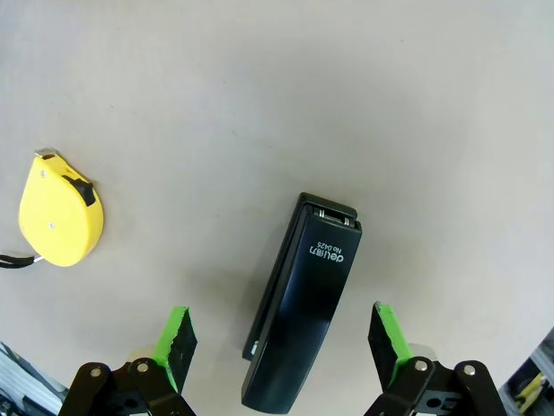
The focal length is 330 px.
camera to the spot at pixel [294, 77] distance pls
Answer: 15.6 cm
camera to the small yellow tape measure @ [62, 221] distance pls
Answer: 15.9 cm
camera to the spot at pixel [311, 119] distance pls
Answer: 16.2 cm
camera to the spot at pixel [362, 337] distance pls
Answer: 20.3 cm
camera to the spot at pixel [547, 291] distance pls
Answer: 19.3 cm
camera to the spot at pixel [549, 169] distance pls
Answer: 16.4 cm
